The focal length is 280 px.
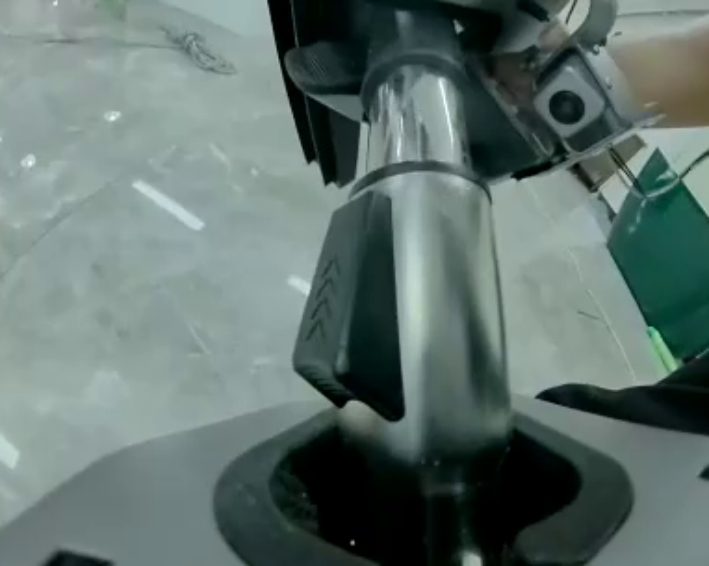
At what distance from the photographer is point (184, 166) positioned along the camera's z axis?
1.307 ft

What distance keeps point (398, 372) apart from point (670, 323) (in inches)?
63.72

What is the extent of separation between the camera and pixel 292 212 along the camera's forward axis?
439 mm

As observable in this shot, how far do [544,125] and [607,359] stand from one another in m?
0.846

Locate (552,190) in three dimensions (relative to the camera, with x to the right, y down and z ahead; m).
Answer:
(1.088, -0.518, 1.263)

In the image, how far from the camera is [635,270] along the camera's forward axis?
1009 millimetres

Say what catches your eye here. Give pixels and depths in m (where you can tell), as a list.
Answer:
- tube (431,249): 0.069 m
- dark plastic clip (362,314)

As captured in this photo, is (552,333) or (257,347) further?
(552,333)

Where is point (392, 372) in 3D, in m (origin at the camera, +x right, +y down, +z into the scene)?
(0.009, 0.022, 0.068)

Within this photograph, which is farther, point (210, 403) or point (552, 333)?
point (552, 333)

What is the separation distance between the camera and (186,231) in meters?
0.351

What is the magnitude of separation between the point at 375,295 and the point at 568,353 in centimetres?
68.7

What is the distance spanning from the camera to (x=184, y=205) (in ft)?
1.203

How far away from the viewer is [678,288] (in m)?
0.784

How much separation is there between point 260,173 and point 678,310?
66.78 inches

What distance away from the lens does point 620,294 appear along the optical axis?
3.056 feet

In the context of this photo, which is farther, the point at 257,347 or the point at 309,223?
the point at 309,223

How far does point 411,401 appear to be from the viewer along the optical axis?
0.219 ft
